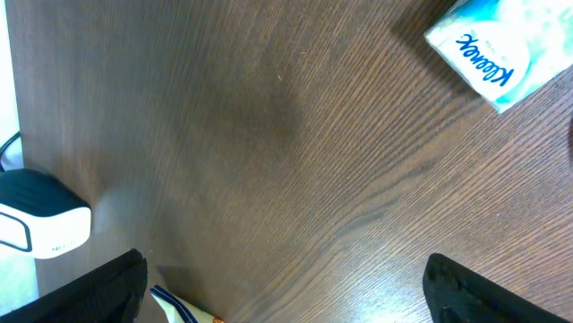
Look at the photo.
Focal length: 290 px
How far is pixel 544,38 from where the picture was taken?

about 117mm

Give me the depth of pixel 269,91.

about 210mm

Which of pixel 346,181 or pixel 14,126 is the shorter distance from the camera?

pixel 346,181

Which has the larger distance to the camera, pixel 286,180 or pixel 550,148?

pixel 286,180

